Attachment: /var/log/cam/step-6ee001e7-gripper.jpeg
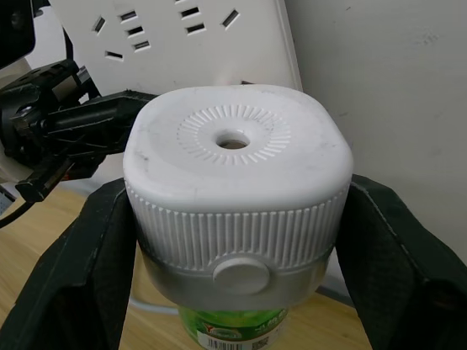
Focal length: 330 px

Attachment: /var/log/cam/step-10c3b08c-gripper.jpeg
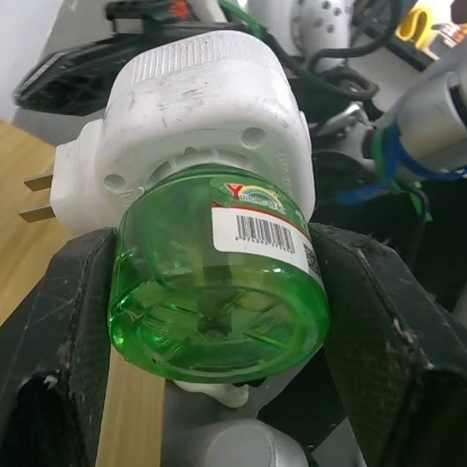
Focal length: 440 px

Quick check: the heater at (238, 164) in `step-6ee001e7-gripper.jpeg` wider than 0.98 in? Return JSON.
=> {"answer": true}
